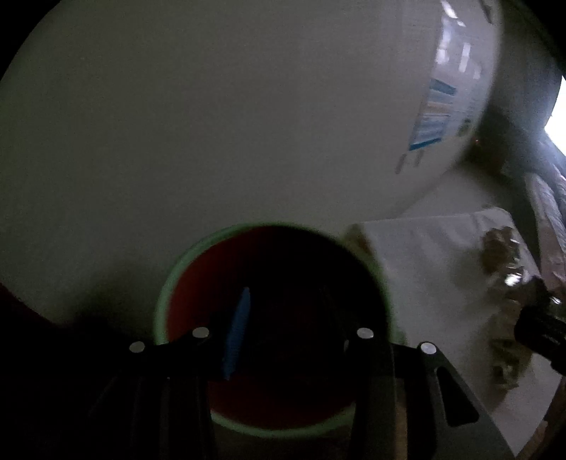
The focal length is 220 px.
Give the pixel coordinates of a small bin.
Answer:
[269,417]

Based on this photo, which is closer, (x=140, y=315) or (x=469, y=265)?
(x=469, y=265)

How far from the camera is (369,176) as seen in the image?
0.55 m

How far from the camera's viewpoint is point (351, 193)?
54.9 cm

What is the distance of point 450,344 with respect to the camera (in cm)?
18.6

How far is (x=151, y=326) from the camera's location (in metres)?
0.39

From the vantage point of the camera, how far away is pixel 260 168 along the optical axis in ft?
1.06

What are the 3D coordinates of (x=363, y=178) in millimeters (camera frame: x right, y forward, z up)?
(214, 538, 162)

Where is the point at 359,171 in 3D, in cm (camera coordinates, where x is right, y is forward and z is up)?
(18.7, 49.7, 16.9)

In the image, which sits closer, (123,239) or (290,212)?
(123,239)

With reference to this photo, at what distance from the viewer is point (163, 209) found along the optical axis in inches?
10.36

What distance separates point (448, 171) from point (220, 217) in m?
1.66

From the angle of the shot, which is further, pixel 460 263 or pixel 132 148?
pixel 460 263

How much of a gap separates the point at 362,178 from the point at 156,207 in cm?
48.6

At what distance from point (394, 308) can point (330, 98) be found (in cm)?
32.5

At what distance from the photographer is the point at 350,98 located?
1.039 ft

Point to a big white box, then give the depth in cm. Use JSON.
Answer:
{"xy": [211, 123], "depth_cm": 22.6}

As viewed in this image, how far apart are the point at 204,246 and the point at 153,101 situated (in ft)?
0.58

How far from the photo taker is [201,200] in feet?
0.96
